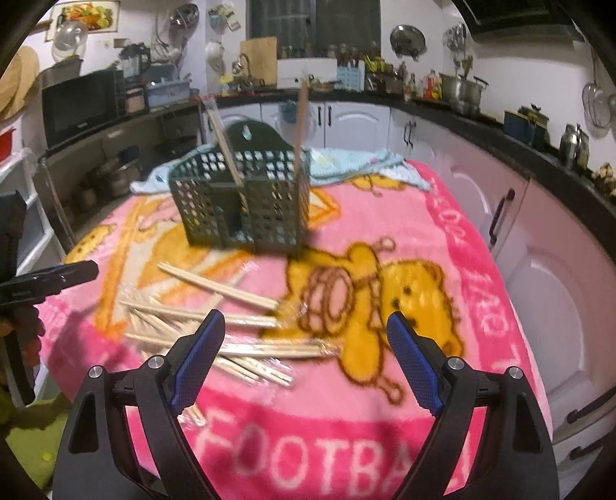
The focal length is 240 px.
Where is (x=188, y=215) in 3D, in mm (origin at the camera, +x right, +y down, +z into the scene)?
(-159, -49, 290)

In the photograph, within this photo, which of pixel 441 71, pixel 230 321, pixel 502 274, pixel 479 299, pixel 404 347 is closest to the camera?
pixel 404 347

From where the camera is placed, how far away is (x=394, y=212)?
0.384 meters

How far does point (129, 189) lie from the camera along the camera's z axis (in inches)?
34.16

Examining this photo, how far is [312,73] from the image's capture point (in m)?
1.513

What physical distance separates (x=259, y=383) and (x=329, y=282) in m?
0.136

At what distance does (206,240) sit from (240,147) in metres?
0.137

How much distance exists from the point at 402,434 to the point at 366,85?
6.657 feet

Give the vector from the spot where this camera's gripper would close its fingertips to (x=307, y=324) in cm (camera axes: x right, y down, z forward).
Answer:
(0.0, 3.3, 9.4)

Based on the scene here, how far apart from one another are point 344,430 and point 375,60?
6.812 ft

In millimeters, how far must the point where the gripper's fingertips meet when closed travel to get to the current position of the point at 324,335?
95

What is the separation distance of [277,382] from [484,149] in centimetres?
57.7

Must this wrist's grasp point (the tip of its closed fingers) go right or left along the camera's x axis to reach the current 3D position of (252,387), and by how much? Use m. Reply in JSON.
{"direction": "left", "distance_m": 0.046}

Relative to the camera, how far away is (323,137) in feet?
4.513

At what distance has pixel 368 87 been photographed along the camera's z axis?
1.473 m

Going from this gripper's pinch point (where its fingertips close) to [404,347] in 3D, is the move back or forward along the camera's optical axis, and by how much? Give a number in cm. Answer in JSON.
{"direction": "back", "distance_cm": 3.6}

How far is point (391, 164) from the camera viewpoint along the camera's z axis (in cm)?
56.6

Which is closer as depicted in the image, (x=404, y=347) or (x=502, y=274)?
(x=404, y=347)

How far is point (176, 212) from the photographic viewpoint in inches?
15.99

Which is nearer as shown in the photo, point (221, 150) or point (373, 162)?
point (221, 150)

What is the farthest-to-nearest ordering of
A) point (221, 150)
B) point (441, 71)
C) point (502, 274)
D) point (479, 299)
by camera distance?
point (441, 71)
point (502, 274)
point (221, 150)
point (479, 299)

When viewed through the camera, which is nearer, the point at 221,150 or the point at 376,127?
the point at 221,150

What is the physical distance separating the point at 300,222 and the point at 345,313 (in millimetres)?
114

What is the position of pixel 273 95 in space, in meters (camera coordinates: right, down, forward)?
(-0.199, -0.978, 1.226)

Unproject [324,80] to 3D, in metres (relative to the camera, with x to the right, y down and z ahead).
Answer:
(0.151, -1.375, 1.528)

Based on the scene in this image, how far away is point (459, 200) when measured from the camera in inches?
20.88

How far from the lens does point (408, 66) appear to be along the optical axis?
131.7 centimetres
